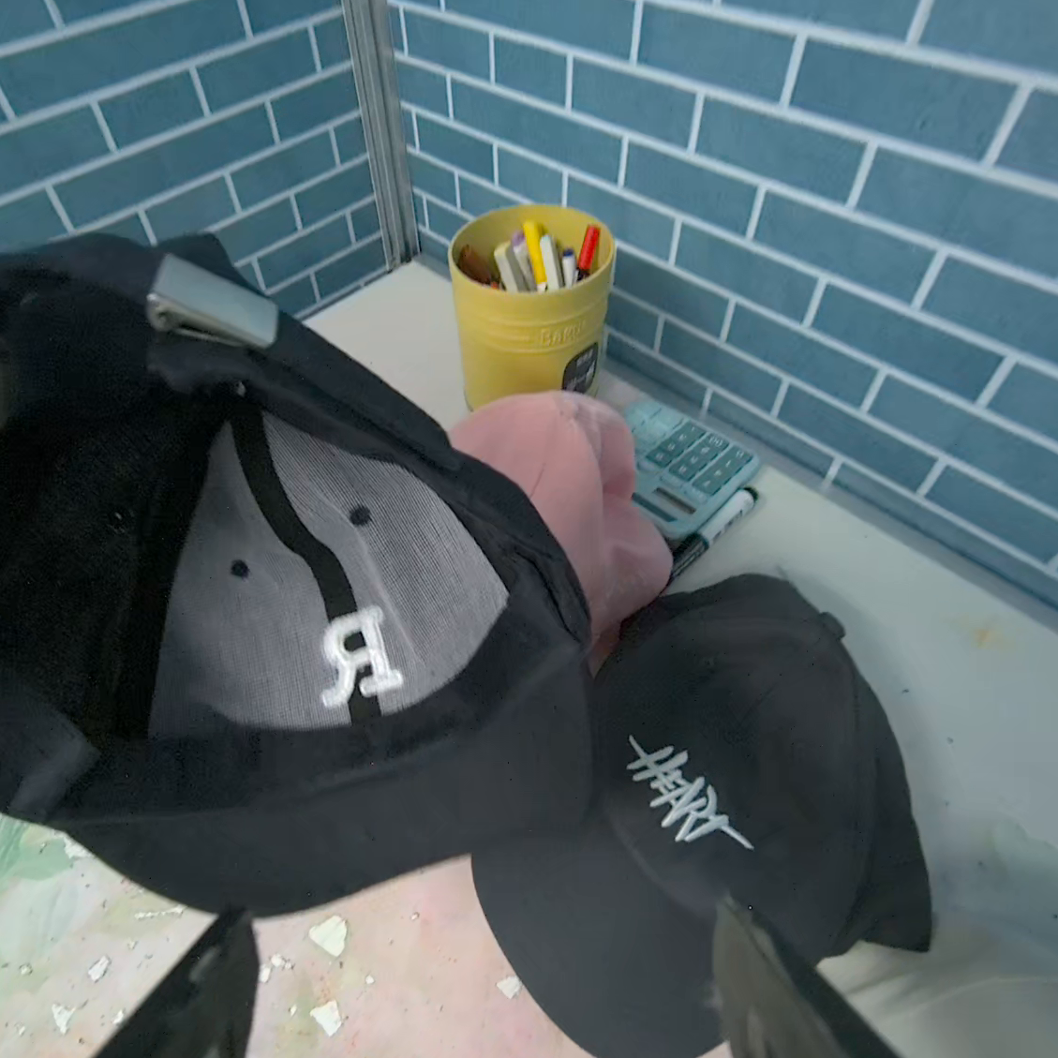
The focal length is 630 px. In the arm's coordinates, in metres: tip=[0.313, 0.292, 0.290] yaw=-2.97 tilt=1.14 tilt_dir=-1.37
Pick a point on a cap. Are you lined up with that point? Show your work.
Cap: at (750, 799)
Going straight down, the gripper lands at: (499, 1055)
Gap right in the image ~ 0.133 m
Gap up in the image ~ 0.100 m
Image right, in the arm's axes = (cos(yaw), sin(yaw)) = (cos(-2.97), sin(-2.97)) = (-0.985, -0.171)
Image up, in the arm's axes = (-sin(yaw), cos(yaw)) = (0.171, -0.985)
Move = gap right * image right + gap up * image up = 0.133 * (-0.985, -0.171) + 0.100 * (0.171, -0.985) = (-0.114, -0.121) m
Target = tip + move = (0.313, 0.292) + (-0.114, -0.121) = (0.199, 0.171) m
Distance to move = sqrt((-0.114)**2 + (-0.121)**2) = 0.166 m
Lined up (within 0.02 m)? 0.166 >= 0.02, so no
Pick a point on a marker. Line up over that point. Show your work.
Marker: at (693, 546)
Going straight down, the gripper lands at: (499, 1055)
Gap right in the image ~ 0.151 m
Gap up in the image ~ 0.288 m
Image right, in the arm's axes = (cos(yaw), sin(yaw)) = (cos(-2.97), sin(-2.97)) = (-0.985, -0.171)
Image up, in the arm's axes = (-sin(yaw), cos(yaw)) = (0.171, -0.985)
Move = gap right * image right + gap up * image up = 0.151 * (-0.985, -0.171) + 0.288 * (0.171, -0.985) = (-0.099, -0.310) m
Target = tip + move = (0.313, 0.292) + (-0.099, -0.310) = (0.214, -0.018) m
Distance to move = sqrt((-0.099)**2 + (-0.310)**2) = 0.325 m
Lined up before moving (within 0.02 m)? 0.325 >= 0.02, so no
